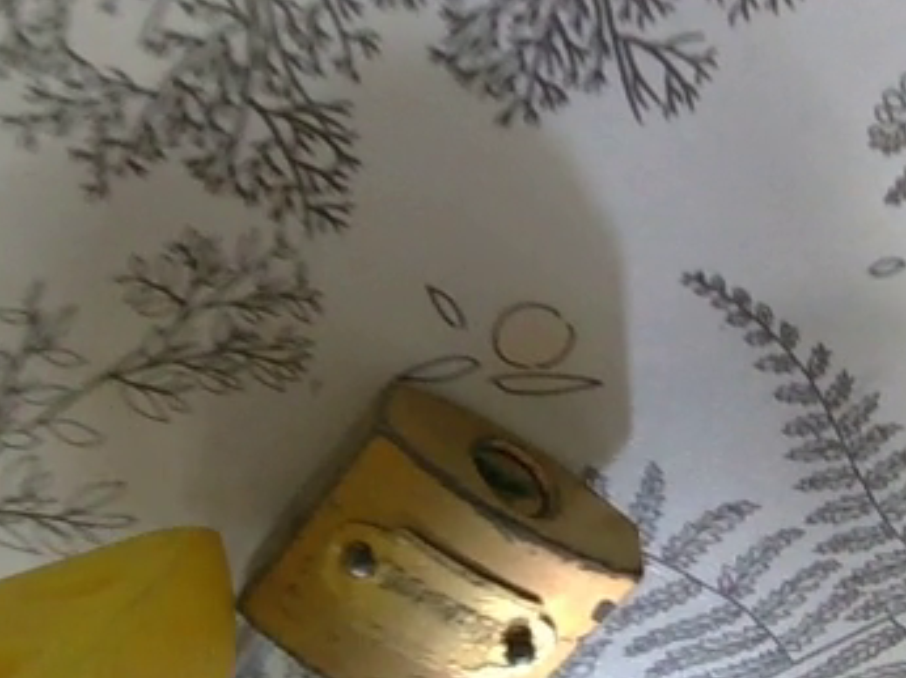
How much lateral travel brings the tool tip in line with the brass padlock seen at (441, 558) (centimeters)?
1.2 cm to the left
